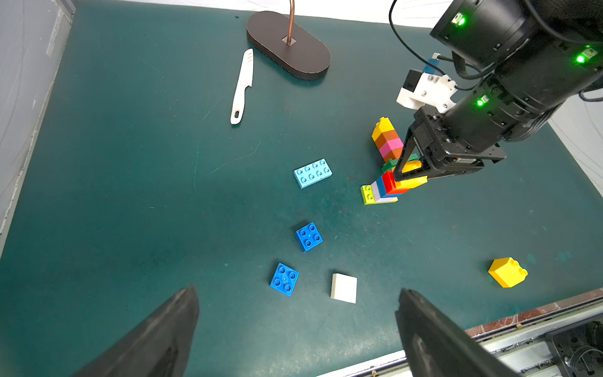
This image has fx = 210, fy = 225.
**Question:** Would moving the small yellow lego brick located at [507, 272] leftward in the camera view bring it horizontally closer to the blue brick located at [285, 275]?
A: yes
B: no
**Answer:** A

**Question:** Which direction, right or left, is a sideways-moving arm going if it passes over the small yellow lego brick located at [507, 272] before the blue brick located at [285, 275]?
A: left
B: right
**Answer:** A

